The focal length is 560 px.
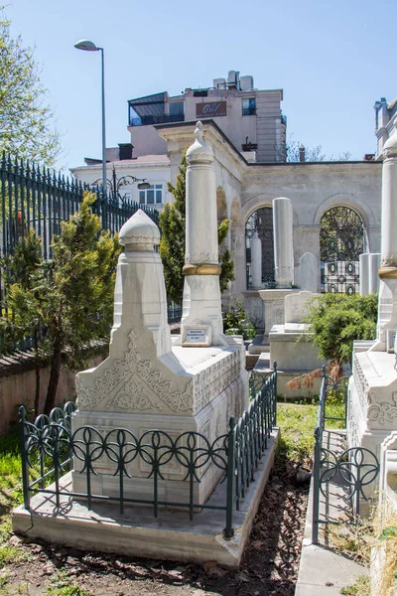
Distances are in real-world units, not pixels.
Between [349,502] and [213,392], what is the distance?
5.21ft

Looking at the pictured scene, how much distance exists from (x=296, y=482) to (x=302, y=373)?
4.24 meters

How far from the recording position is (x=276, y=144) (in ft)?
119

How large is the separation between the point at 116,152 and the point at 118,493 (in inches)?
1574

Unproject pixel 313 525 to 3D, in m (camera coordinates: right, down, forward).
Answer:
(0.80, 1.59, 3.94)

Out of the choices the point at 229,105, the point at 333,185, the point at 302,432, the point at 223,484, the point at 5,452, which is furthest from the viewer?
the point at 229,105

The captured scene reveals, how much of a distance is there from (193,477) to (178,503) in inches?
8.7

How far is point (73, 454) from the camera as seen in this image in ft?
15.2

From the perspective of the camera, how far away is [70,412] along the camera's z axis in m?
5.40

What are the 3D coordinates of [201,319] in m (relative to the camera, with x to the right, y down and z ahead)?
(0.04, 0.28, 7.29)

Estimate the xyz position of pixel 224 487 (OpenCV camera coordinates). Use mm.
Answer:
(238, 1711, 5098)

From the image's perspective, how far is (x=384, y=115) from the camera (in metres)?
35.9

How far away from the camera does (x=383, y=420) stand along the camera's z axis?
13.8ft

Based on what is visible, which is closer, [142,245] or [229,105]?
[142,245]

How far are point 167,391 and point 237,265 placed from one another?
1747cm

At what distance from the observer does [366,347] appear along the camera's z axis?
21.9 feet

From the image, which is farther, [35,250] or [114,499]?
[35,250]

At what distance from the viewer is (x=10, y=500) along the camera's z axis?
5.29 metres

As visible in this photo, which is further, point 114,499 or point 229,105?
point 229,105

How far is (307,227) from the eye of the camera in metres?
21.5

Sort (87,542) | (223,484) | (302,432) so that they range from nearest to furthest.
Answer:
(87,542) < (223,484) < (302,432)

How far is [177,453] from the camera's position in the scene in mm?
4379

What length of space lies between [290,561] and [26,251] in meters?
5.06
